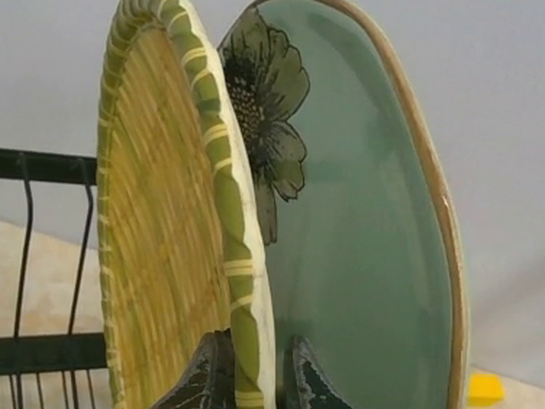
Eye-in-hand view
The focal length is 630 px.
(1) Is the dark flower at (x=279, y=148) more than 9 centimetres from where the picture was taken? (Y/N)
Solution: Y
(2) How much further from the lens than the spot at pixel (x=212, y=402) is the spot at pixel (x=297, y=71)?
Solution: 10 centimetres
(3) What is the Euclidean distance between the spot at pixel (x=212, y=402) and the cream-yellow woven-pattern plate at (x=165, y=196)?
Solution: 11 centimetres
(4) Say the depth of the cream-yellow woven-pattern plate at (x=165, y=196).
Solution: 19 centimetres
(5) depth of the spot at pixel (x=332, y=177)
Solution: 18 centimetres
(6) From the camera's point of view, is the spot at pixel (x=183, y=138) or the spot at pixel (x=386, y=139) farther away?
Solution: The spot at pixel (x=183, y=138)
